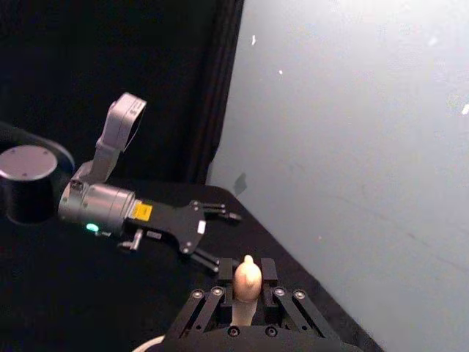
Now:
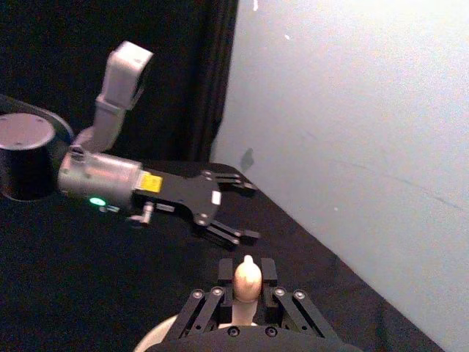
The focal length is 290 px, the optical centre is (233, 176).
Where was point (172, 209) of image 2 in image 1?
[160, 236]
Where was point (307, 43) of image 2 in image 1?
[298, 80]
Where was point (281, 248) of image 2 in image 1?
hidden
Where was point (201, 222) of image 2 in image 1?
[186, 250]
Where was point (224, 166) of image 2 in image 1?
[218, 189]
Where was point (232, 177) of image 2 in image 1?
[218, 208]
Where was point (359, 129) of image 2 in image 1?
[342, 163]
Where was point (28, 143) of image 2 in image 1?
[33, 174]
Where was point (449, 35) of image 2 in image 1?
[418, 86]
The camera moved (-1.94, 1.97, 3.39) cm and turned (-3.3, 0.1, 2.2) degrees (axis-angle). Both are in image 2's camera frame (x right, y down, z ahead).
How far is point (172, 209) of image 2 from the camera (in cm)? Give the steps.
In image 1: (160, 236)
Lens distortion: small
Without the rotation = (160, 236) rotated by (3.3, -0.1, -2.2) degrees = (162, 222)
Parallax in y = 222 - 209 = 13 px
Pixels from centre = 222 - 176 = 46 px
Depth = (focal length × move down - pixels from centre × move ahead) / parallax = (290 × 1.97 - 46 × 3.39) / 13 = (571.3 - 155.94) / 13 = 415.36 / 13 = 32.0 cm
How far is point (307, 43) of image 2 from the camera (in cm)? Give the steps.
In image 1: (298, 80)
Lens distortion: small
Without the rotation = (298, 80) rotated by (3.3, -0.1, -2.2) degrees = (295, 59)
Parallax in y = 59 - 43 = 16 px
Pixels from centre = 59 - 176 = -117 px
Depth = (focal length × move down - pixels from centre × move ahead) / parallax = (290 × 1.97 - (-117) × 3.39) / 16 = (571.3 - (-396.63)) / 16 = 967.93 / 16 = 60.5 cm
